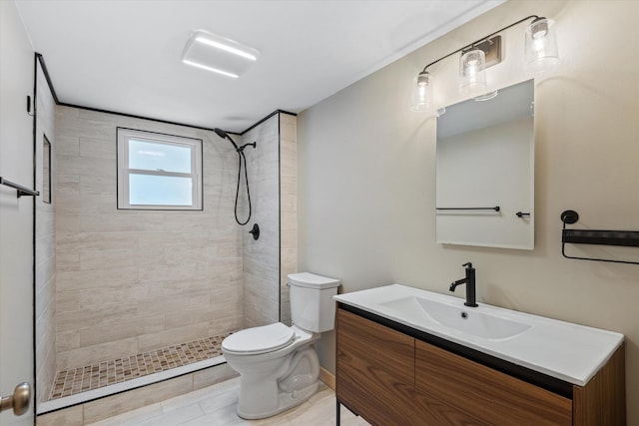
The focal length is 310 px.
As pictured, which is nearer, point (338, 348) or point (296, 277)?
point (338, 348)

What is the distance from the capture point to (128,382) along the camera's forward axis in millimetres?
2262

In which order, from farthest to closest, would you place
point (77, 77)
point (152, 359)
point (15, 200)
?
point (152, 359), point (77, 77), point (15, 200)

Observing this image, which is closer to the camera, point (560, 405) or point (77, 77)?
point (560, 405)

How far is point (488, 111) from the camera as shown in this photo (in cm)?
147

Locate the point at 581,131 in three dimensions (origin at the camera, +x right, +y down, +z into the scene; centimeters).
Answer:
(101, -31, 118)

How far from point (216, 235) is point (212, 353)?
1.20 m

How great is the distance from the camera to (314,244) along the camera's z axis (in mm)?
2672

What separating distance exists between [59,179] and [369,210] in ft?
8.55

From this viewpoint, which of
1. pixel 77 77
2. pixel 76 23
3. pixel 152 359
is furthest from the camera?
pixel 152 359

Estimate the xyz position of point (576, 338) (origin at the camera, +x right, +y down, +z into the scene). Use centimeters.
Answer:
(88, 43, 105)

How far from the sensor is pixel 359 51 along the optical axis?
1.84 m

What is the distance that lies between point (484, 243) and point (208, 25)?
1.78 meters

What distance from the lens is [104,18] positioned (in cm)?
154

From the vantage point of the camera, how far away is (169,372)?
94.4 inches

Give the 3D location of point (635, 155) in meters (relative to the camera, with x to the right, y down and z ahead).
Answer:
(1.08, -0.20, 1.05)

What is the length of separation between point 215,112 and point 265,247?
1378 millimetres

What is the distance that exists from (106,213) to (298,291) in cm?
193

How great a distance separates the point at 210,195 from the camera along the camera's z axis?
3.37m

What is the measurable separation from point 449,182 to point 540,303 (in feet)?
2.26

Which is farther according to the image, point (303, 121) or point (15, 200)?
point (303, 121)

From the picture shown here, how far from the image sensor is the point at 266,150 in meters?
3.07

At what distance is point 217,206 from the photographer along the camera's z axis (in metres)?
3.41
